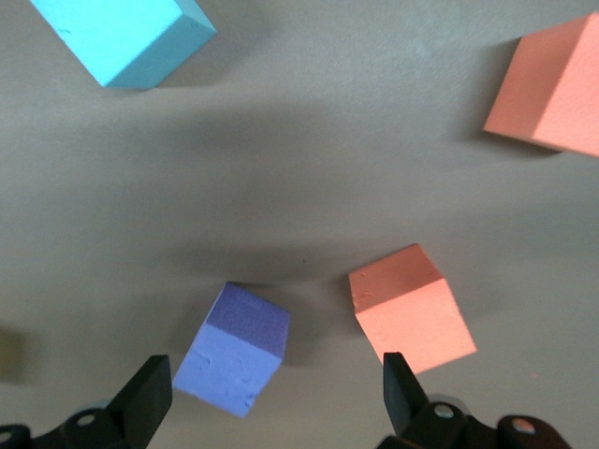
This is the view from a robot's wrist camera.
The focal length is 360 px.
### Of the orange block near [413, 310] and the purple block near [233, 352], how many sit further left in the photo than the purple block near [233, 352]: none or one?
None.

### Measuring horizontal pixel position from the image's left edge, is the purple block near [233, 352] nearer to that edge than the orange block near [413, 310]?
Yes.

